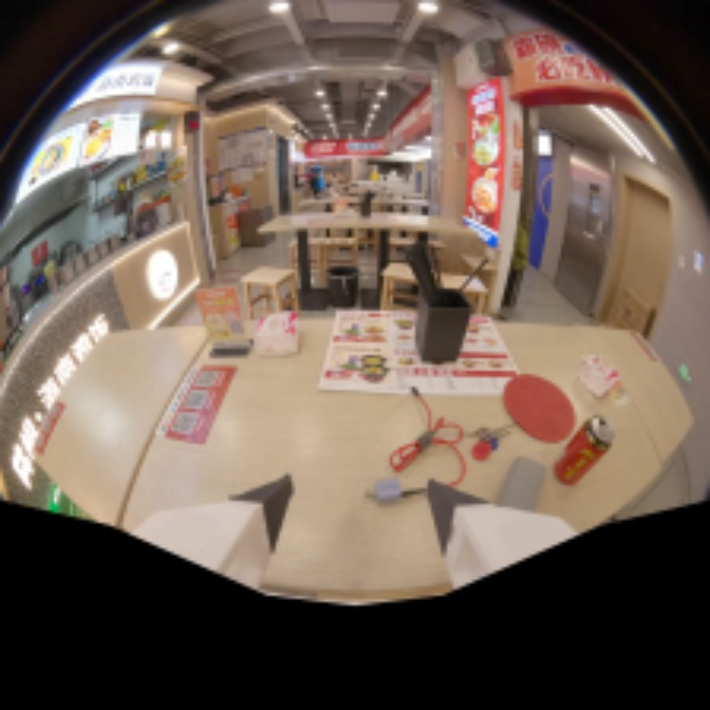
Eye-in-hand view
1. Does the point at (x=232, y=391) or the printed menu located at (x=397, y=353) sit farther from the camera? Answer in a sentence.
Of the point at (x=232, y=391) and the printed menu located at (x=397, y=353), the one sitting further away is the printed menu located at (x=397, y=353).
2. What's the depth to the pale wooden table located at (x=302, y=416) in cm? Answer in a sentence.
The pale wooden table located at (x=302, y=416) is at a depth of 44.6 cm.
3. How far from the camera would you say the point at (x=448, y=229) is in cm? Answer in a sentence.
From the lens, the point at (x=448, y=229) is about 180.9 cm away.
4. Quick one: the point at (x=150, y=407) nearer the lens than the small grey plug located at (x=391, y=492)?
No.
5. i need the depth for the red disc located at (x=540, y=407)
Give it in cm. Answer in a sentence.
From the viewpoint of this photo, the red disc located at (x=540, y=407) is 43.7 cm away.
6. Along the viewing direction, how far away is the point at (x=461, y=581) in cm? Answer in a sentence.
Looking through the camera, the point at (x=461, y=581) is about 6.7 cm away.
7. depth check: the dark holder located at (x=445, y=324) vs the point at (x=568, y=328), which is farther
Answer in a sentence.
Between the dark holder located at (x=445, y=324) and the point at (x=568, y=328), the one lying at greater depth is the point at (x=568, y=328).
